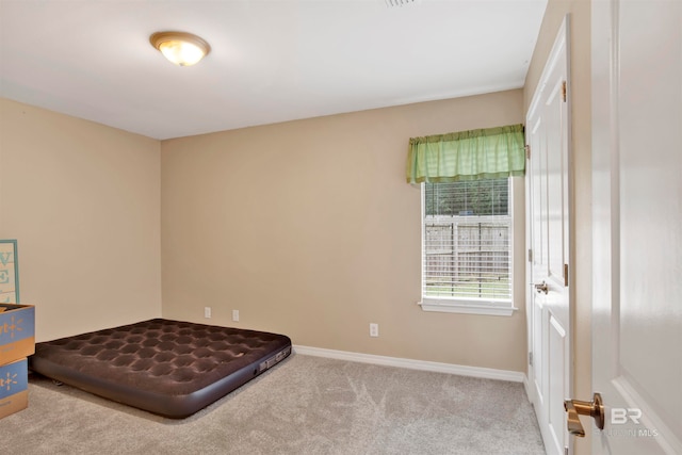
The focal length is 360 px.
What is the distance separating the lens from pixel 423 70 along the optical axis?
8.87ft

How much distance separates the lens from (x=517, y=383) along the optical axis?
2971 mm

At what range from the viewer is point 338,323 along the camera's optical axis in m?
3.64

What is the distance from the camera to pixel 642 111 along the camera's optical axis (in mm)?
541

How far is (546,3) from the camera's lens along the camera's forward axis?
1.93 meters

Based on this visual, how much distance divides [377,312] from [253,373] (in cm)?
126

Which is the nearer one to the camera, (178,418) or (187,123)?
(178,418)

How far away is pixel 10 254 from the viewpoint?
312 cm

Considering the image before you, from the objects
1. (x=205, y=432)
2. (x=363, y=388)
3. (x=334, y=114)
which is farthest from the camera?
(x=334, y=114)

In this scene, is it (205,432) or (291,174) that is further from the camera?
(291,174)

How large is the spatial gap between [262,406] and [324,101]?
2.61 meters

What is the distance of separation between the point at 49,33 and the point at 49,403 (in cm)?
257

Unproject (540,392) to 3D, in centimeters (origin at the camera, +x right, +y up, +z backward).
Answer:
(125, -103, -223)

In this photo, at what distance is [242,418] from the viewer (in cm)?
247

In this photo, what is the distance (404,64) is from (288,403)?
8.73 feet

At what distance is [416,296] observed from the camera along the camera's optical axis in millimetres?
3332

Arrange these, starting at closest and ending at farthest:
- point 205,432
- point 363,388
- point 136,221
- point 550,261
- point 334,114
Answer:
point 550,261, point 205,432, point 363,388, point 334,114, point 136,221

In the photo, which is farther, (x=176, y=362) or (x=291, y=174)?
(x=291, y=174)

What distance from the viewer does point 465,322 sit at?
3.17 meters

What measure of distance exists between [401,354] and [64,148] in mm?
3915

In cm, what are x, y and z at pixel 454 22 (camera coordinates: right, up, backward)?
(67, 121, -210)

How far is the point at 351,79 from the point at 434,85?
28.1 inches

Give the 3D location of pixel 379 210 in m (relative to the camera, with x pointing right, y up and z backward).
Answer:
(0.38, 0.17, -3.47)
